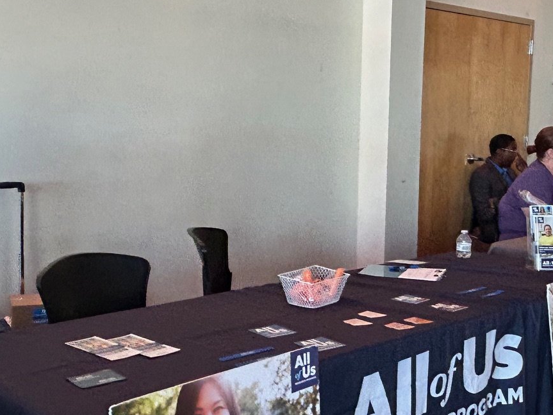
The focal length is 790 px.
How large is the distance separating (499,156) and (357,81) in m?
1.49

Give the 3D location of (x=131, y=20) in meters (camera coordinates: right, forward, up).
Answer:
(-0.69, 3.70, 0.88)

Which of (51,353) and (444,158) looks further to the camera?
(444,158)

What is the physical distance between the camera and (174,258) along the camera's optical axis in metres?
4.02

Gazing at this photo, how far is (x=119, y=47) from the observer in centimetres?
367

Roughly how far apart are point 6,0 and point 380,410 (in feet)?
7.77

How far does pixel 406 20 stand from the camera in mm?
4798

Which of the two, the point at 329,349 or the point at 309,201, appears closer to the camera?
the point at 329,349

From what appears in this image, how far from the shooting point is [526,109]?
6408 mm

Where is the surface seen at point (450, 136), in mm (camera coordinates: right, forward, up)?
(1272, 5786, 518)

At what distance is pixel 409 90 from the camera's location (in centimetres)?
486

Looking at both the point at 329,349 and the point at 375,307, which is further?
the point at 375,307

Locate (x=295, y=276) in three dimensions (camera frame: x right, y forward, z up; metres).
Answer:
(0.06, 2.37, -0.21)

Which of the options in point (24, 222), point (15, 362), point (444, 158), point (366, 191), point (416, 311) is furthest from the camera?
point (444, 158)

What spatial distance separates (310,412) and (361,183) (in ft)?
10.7

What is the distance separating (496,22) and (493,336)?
430cm

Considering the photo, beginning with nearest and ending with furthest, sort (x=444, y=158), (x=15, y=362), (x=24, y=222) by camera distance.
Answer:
(x=15, y=362) → (x=24, y=222) → (x=444, y=158)

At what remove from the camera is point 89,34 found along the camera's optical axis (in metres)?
3.57

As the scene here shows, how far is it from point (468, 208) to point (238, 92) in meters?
2.59

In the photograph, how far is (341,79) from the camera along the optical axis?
475cm

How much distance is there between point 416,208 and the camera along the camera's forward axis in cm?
508

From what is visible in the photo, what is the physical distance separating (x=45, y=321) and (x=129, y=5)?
1.53 meters

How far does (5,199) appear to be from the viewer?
3.36 metres
